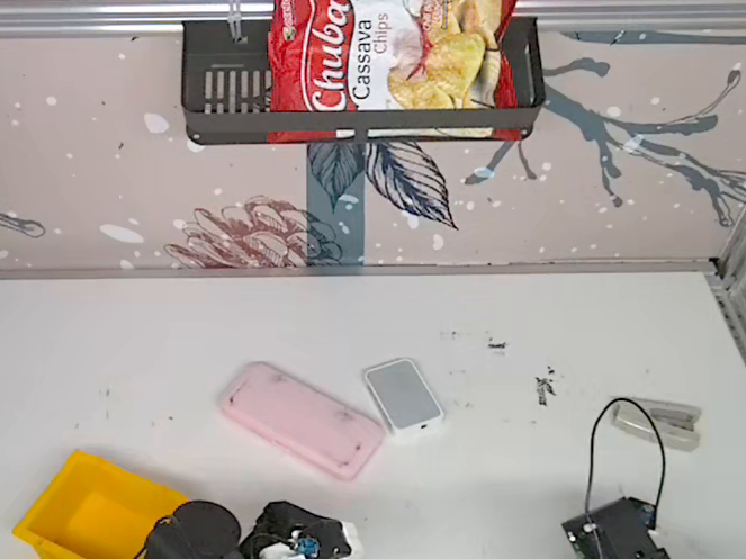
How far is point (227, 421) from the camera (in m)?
1.058
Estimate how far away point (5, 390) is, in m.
1.100
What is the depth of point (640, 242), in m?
1.246
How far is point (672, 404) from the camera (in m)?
1.075
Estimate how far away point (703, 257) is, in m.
1.280
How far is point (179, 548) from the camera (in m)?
0.611
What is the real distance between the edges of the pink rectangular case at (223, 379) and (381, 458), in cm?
22.9
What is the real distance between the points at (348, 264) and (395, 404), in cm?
29.6
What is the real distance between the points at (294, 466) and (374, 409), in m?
0.135
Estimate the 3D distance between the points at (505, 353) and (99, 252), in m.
0.623
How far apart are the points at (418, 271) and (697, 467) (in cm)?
47.9
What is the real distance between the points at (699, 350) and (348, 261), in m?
0.516
